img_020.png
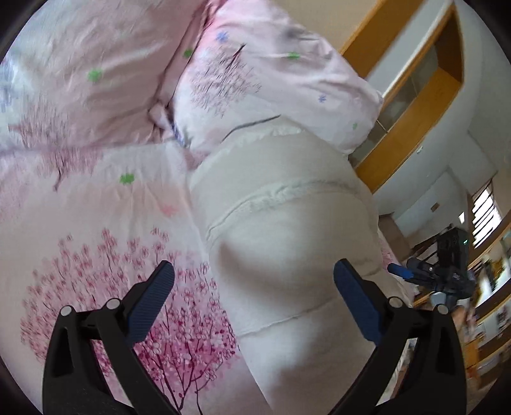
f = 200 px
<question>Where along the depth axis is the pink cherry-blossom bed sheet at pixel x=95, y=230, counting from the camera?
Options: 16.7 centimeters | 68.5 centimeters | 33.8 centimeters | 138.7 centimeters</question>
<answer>16.7 centimeters</answer>
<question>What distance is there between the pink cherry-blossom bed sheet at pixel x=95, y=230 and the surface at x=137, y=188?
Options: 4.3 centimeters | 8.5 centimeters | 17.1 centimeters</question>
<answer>8.5 centimeters</answer>
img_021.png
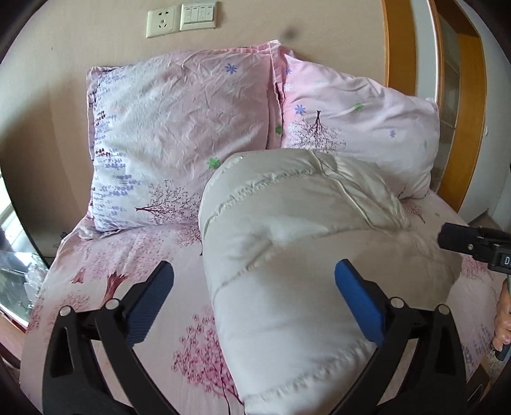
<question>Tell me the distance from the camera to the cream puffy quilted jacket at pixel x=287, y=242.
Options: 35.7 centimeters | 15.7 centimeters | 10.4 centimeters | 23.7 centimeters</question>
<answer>15.7 centimeters</answer>
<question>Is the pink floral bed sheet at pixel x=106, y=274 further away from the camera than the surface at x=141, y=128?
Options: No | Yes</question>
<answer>No</answer>
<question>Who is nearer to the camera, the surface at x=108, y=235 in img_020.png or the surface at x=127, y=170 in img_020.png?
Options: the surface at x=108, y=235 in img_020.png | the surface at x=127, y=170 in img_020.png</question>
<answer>the surface at x=108, y=235 in img_020.png</answer>
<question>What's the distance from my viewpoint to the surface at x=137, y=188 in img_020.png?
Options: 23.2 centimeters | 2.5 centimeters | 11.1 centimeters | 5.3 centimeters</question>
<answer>23.2 centimeters</answer>
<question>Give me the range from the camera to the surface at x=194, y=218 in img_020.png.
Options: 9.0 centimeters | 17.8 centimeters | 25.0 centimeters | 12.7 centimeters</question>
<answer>25.0 centimeters</answer>
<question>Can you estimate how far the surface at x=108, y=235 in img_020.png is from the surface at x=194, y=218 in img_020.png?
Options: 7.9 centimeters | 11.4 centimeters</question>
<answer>11.4 centimeters</answer>
